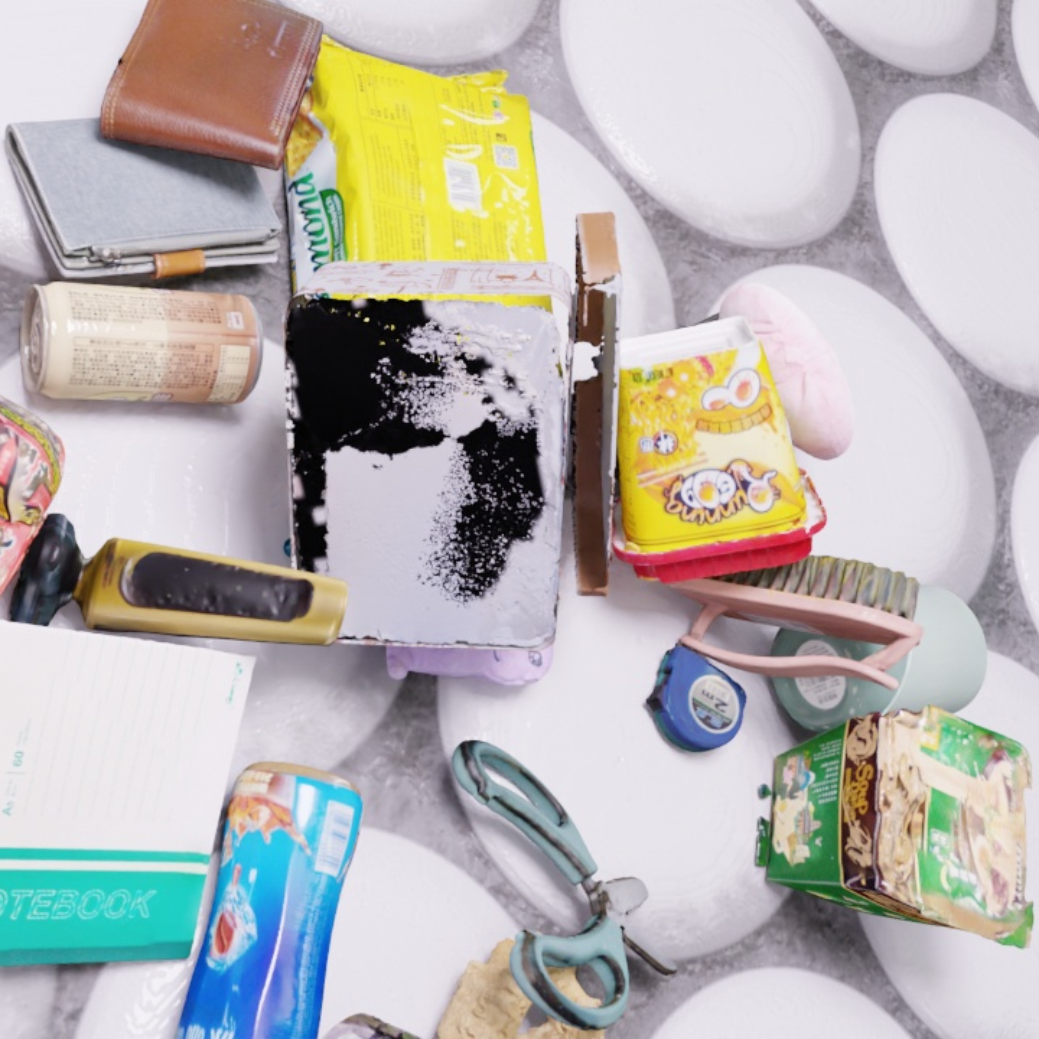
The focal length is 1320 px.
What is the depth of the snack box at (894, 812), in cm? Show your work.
Edge pixels: (757, 826), (1025, 826)
True span across the line of sight ≈ 15.5 cm
Span in the image = 1025 - 757 = 268 px
Distance from the camera = focal length × true span / span in the image = 1320 × 15.5 / 268 = 76.3 cm
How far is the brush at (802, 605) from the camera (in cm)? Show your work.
Edge pixels: (671, 586), (915, 608)
True span across the line of sight ≈ 14.0 cm
Span in the image = √((915 - 671)² + (608 - 586)²) = 245 px
Distance from the camera = focal length × true span / span in the image = 1320 × 14.0 / 245 = 75.4 cm
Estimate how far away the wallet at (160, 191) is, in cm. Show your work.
Edge pixels: (23, 200), (265, 193)
True span across the line of sight ≈ 13.3 cm
Span in the image = √((265 - 23)² + (200 - 193)²) = 242 px
Distance from the camera = focal length × true span / span in the image = 1320 × 13.3 / 242 = 72.5 cm
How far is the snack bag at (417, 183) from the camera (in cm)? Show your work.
Edge pixels: (284, 166), (537, 166)
True span across the line of sight ≈ 14.9 cm
Span in the image = 537 - 284 = 253 px
Distance from the camera = focal length × true span / span in the image = 1320 × 14.9 / 253 = 77.7 cm
